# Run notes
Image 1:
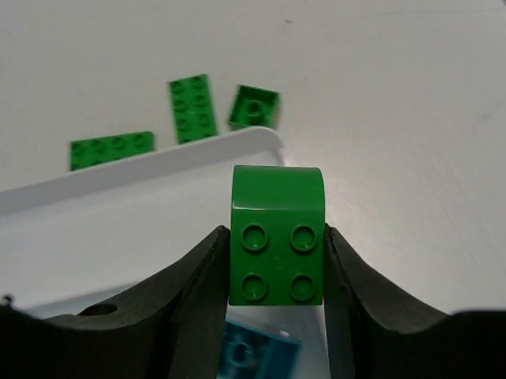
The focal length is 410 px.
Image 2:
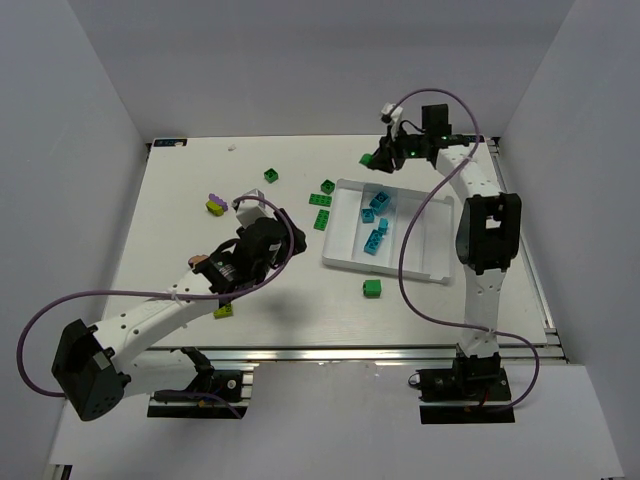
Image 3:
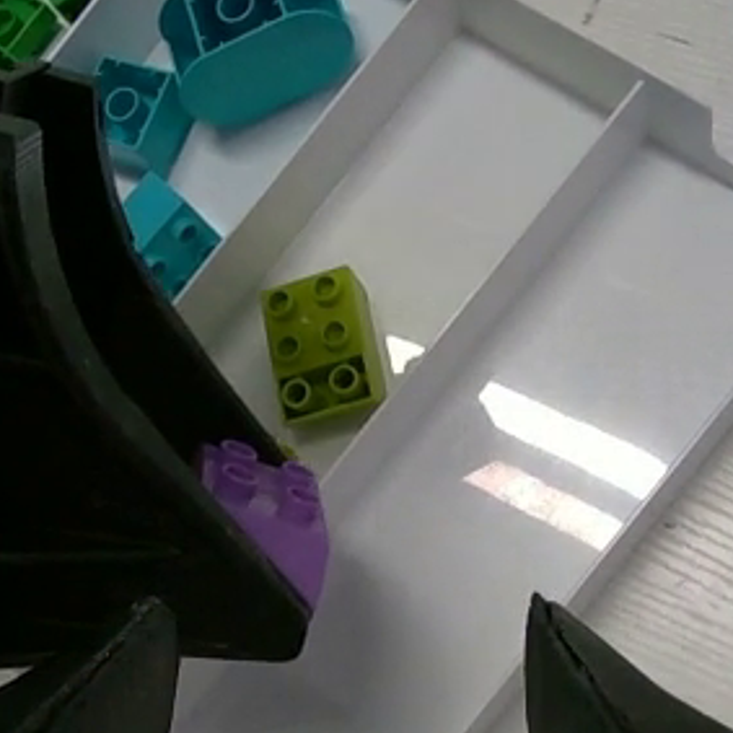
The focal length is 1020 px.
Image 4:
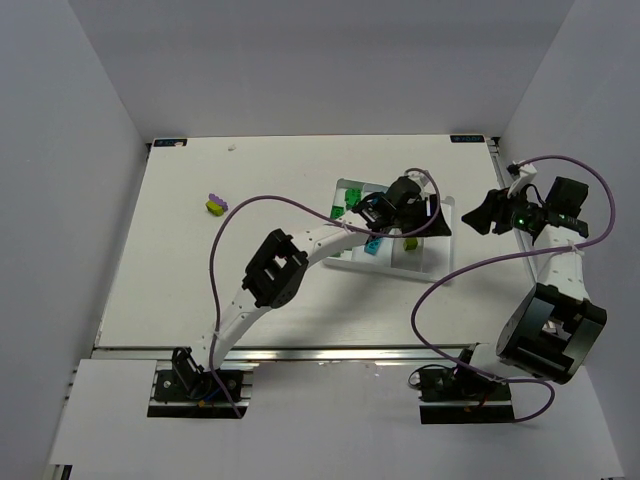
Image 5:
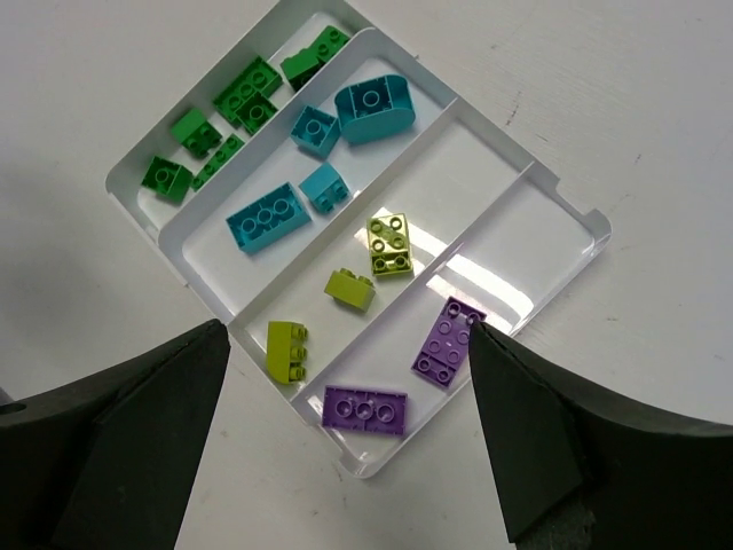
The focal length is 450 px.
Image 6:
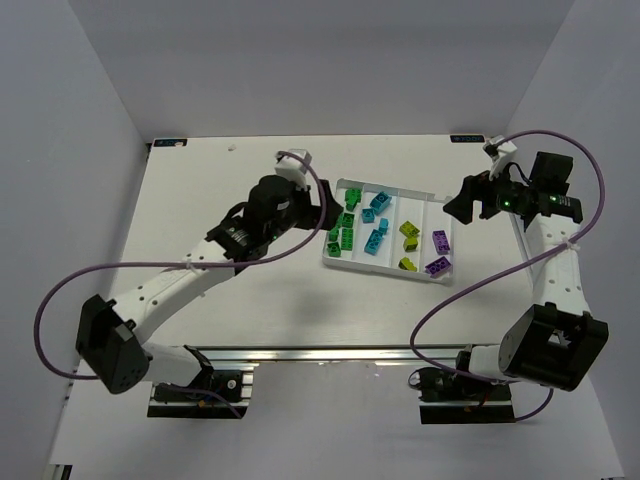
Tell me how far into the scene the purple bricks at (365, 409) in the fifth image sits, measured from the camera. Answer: 34.2 centimeters.
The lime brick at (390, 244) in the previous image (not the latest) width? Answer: 3.2 centimeters.
